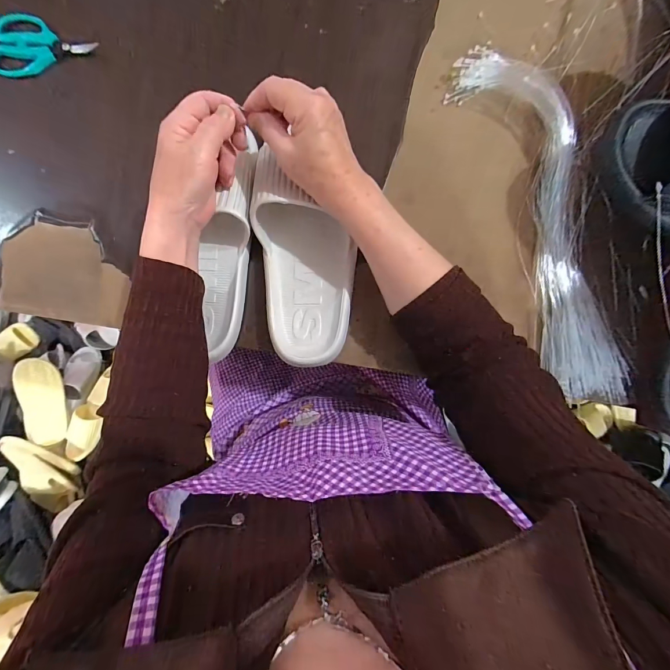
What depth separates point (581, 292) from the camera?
1.223ft

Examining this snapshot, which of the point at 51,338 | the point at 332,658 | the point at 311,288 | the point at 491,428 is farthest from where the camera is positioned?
the point at 51,338

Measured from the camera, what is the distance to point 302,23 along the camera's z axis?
1.340ft

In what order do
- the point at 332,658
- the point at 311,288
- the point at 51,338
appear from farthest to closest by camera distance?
1. the point at 51,338
2. the point at 311,288
3. the point at 332,658

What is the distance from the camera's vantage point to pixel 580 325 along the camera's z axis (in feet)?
1.21

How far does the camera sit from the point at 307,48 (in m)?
0.41

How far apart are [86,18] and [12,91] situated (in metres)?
0.14

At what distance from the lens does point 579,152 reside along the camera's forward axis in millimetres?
383

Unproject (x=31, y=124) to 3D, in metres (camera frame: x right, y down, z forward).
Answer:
(-0.407, -0.282, 0.408)

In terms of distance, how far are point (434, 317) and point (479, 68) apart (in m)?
0.30

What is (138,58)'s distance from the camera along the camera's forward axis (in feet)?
1.33

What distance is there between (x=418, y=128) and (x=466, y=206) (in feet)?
0.37

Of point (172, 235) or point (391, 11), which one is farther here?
point (391, 11)

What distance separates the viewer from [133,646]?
15.7 centimetres

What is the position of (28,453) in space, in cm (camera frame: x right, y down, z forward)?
(-89.6, 34.2, 91.2)

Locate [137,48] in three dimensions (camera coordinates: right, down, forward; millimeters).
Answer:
(-259, -375, 405)

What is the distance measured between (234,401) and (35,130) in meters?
0.48

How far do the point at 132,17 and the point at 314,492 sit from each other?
0.60 m

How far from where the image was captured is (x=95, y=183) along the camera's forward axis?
39.9cm

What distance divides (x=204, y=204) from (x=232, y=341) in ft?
0.49

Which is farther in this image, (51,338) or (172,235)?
(51,338)

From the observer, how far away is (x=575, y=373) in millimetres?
372

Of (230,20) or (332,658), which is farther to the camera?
(230,20)
